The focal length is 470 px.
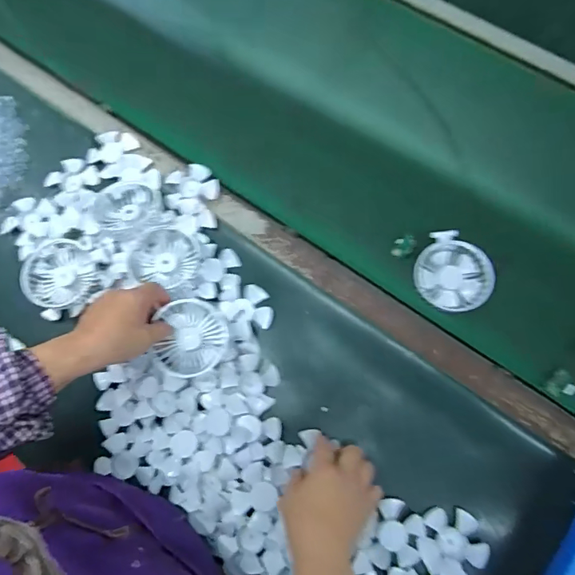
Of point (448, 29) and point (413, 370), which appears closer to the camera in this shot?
point (413, 370)

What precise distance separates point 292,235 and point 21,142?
452 mm

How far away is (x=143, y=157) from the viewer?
0.709 meters

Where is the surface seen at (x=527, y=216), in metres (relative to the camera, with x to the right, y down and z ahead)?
(0.328, -0.097, 0.648)

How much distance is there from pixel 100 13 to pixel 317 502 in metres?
0.840

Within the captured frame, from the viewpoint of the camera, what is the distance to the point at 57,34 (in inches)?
31.96

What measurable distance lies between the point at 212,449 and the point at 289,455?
0.094 meters

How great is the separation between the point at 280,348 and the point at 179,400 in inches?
5.65

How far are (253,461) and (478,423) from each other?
0.274 m

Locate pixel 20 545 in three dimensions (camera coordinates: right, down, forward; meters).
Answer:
(-0.146, 0.141, 0.259)

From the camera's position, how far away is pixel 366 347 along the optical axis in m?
0.615

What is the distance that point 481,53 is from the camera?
750 mm

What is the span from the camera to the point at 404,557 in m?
0.545

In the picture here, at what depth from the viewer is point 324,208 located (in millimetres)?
689

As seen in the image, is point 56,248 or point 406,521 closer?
point 406,521

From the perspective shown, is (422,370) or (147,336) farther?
(422,370)

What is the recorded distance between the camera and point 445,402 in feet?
1.906

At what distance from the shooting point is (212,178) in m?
0.689

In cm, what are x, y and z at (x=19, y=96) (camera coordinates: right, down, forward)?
(-42.7, -30.5, 75.6)

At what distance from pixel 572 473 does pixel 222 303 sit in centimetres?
47.2

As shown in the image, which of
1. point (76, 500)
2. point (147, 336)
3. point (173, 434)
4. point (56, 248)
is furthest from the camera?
point (56, 248)

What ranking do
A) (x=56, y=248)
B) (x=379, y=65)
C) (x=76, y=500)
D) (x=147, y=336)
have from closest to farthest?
(x=76, y=500), (x=147, y=336), (x=56, y=248), (x=379, y=65)

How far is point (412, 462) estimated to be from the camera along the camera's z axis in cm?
57.6
